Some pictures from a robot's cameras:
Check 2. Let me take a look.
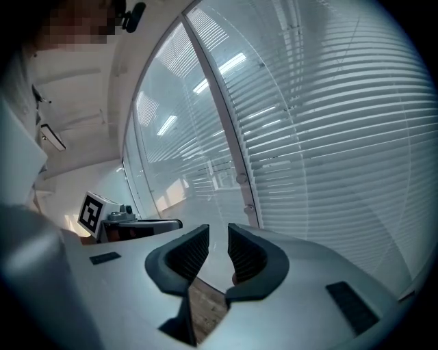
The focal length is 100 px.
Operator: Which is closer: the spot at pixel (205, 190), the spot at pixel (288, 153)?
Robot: The spot at pixel (288, 153).
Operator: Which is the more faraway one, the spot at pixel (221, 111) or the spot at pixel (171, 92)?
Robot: The spot at pixel (171, 92).
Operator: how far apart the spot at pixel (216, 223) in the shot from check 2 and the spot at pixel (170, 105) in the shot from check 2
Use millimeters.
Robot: 674 mm.
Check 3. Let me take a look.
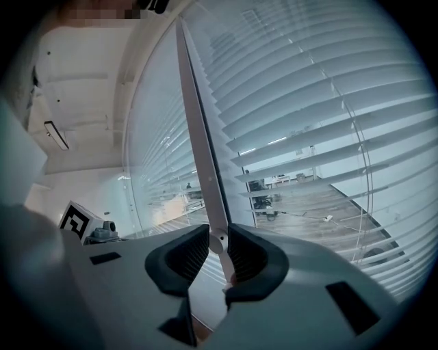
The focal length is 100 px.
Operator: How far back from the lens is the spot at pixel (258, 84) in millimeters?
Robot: 116 mm.
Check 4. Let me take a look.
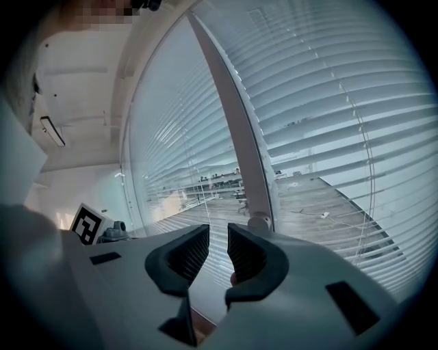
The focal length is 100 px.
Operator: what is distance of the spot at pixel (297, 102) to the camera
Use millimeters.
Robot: 114 mm.
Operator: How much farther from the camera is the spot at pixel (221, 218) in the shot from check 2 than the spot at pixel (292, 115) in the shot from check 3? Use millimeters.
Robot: 347 mm.
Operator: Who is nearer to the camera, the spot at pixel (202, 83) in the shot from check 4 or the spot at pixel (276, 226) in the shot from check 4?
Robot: The spot at pixel (276, 226) in the shot from check 4.
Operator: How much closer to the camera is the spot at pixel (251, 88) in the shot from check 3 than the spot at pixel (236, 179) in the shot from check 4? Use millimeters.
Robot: 71 mm.
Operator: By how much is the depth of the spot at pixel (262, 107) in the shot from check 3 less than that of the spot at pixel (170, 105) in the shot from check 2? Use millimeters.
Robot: 366 mm.
